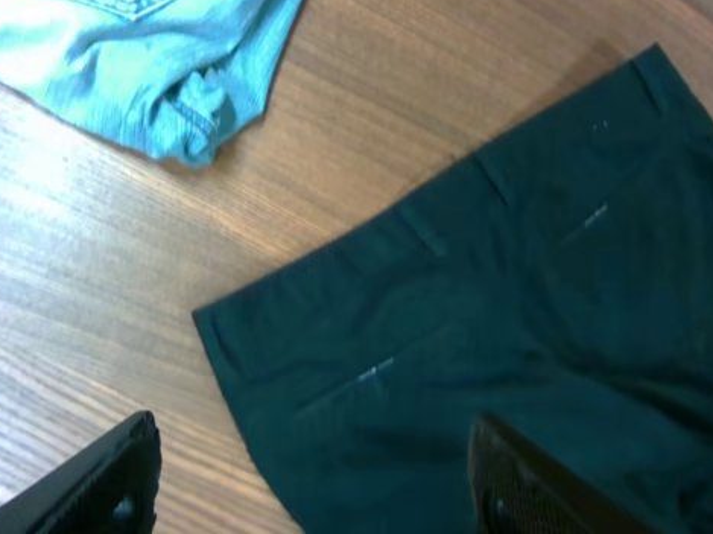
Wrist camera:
[request] The plain black cloth shorts located at x=566, y=295 - right of the hand or not?
[reply] Yep.
[request] what is distance of the plain black cloth shorts located at x=566, y=295 to the camera
[cm]
[reply] The plain black cloth shorts located at x=566, y=295 sits about 38.8cm away.
